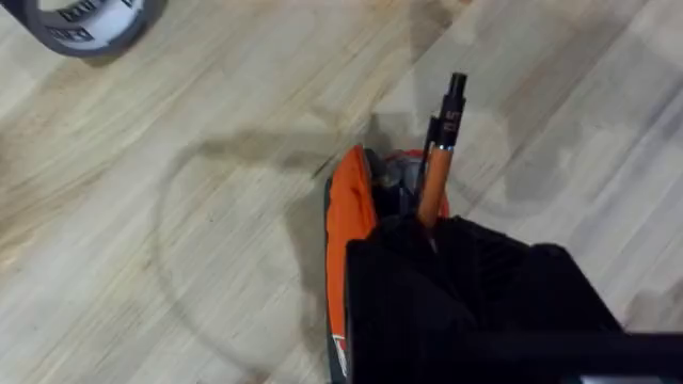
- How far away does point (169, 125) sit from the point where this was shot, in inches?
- 13.6 inches.
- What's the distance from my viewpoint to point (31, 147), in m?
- 0.332 meters.
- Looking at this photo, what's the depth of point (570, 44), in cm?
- 39.5 centimeters.
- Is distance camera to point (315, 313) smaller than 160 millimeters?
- No.
